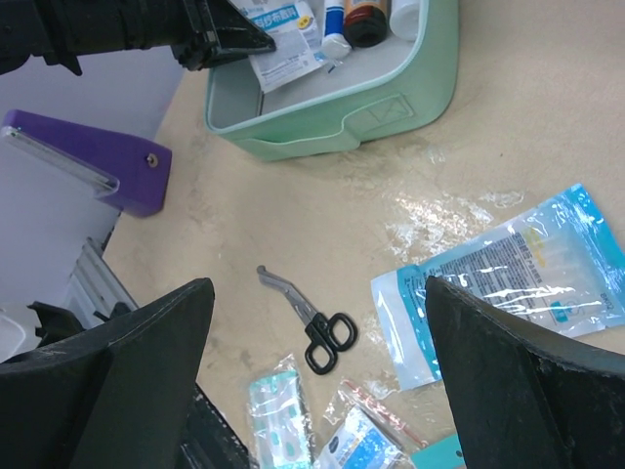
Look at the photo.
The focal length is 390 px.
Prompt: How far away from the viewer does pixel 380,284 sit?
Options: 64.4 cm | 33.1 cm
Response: 33.1 cm

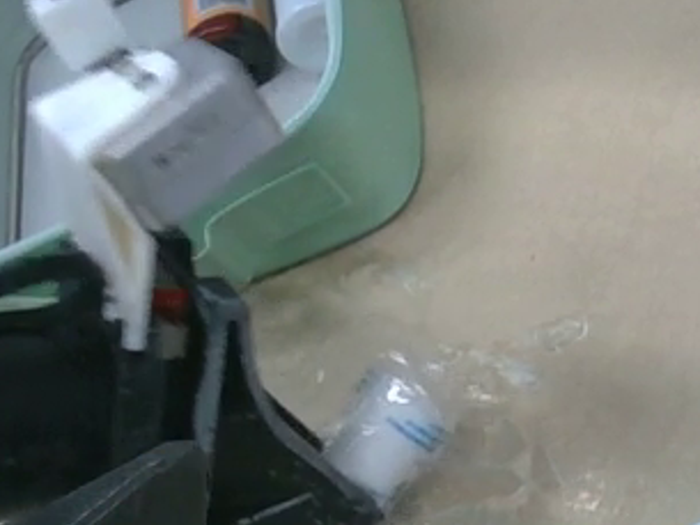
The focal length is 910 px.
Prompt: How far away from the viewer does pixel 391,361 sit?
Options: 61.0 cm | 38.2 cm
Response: 38.2 cm

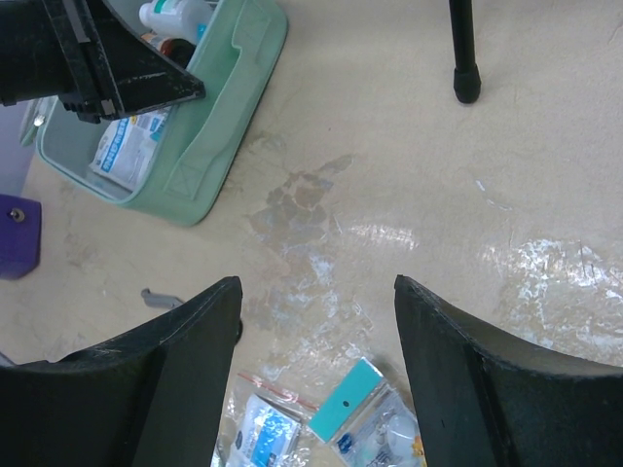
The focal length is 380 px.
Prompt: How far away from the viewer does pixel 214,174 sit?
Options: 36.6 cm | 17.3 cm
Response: 36.6 cm

